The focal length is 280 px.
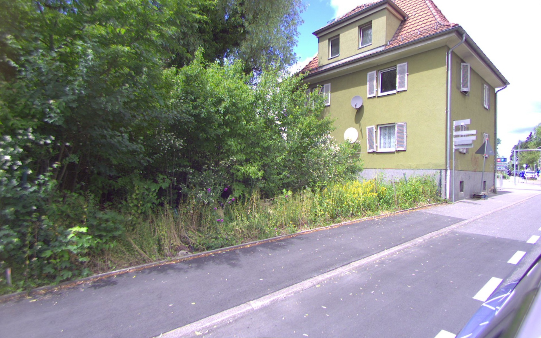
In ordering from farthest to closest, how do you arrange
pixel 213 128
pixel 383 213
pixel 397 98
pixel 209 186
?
pixel 397 98 → pixel 383 213 → pixel 213 128 → pixel 209 186

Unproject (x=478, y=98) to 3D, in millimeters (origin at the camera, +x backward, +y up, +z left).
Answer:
(-14806, 3421, -11199)

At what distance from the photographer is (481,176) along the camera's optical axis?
15.2m

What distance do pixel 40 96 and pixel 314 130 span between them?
665 cm

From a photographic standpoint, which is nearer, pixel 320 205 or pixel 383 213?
pixel 320 205

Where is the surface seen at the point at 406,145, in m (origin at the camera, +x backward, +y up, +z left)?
(-13.07, 0.92, -6.53)

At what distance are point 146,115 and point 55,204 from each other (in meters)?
1.97

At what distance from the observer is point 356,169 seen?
39.8 feet

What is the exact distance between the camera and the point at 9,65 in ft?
11.9

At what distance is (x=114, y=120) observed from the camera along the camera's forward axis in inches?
182

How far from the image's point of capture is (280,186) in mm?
8154

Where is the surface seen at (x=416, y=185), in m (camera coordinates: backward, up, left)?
(-10.86, -0.75, -5.80)

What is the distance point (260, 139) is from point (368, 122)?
9448mm

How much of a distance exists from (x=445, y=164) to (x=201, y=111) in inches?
428

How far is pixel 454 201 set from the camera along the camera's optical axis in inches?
469

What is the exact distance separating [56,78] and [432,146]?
13215mm

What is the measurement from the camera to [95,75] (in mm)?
3540

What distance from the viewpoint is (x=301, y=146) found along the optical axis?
896 cm

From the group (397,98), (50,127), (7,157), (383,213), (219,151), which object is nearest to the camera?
(7,157)

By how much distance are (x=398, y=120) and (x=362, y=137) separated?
1.96 m

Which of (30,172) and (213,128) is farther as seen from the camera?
(213,128)

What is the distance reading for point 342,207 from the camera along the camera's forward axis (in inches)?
305

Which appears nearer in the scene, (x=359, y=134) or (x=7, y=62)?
(x=7, y=62)
